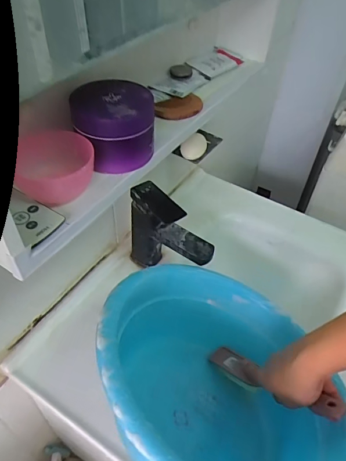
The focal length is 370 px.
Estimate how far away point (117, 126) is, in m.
0.37
